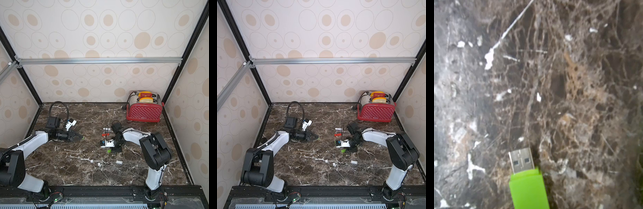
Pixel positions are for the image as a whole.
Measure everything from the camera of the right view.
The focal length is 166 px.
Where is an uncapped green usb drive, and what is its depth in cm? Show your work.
Pixel: (531, 203)
Opposite edges: (513, 205), (547, 197)
Apparent size = sqrt((547 - 513)^2 + (205 - 197)^2) = 35 px
True size ≈ 1.8 cm
Depth = focal length * true size / apparent size = 166 * 1.8 / 35 = 8.5 cm
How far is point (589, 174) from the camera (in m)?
0.10
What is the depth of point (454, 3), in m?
0.09
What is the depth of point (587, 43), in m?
0.09
